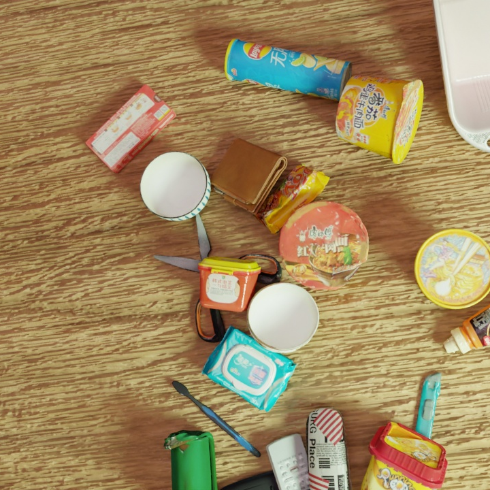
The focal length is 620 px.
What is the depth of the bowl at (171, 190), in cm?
106.4
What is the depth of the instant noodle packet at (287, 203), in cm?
102.5
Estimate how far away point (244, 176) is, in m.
1.03
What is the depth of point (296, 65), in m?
1.04
